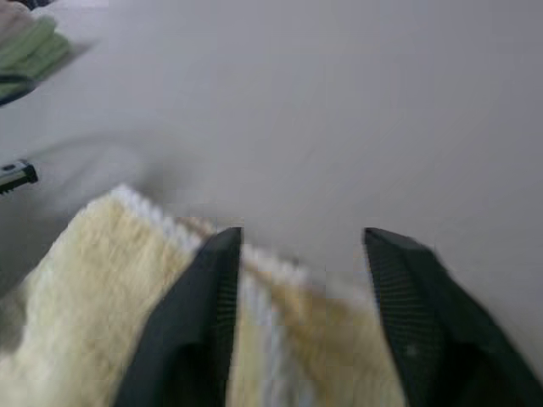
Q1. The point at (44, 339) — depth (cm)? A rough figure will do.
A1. The point at (44, 339) sits about 15 centimetres away.

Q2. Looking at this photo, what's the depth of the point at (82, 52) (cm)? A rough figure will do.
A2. 40 centimetres.

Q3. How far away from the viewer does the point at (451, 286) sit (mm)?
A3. About 68 millimetres from the camera.

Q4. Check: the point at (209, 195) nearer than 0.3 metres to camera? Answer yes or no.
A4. Yes.

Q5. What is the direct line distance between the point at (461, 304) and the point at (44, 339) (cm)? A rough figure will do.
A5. About 16 centimetres, straight-line.

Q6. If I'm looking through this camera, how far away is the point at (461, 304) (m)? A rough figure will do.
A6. It's about 0.06 metres away.

